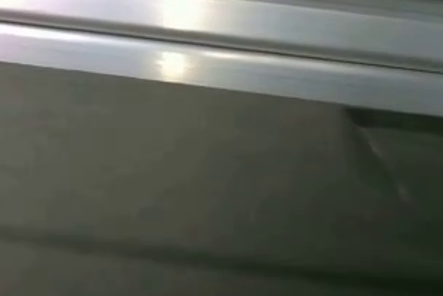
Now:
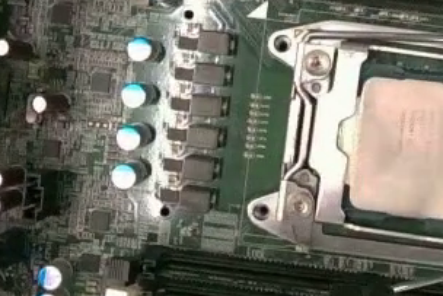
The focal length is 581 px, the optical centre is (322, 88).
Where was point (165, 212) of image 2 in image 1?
out of view
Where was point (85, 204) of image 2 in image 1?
out of view
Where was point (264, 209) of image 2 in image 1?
out of view
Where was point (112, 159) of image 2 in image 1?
out of view
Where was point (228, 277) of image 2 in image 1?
out of view
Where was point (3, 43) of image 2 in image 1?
out of view
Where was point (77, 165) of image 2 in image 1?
out of view
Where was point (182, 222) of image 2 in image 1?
out of view
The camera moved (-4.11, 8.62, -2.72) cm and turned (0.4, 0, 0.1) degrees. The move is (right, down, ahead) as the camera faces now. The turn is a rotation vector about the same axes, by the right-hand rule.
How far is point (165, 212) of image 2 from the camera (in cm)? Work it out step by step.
In image 1: out of view, so can't triangulate
Estimated depth ≈ 19.2 cm
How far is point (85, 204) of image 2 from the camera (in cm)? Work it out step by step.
In image 1: out of view, so can't triangulate
Estimated depth ≈ 19.3 cm
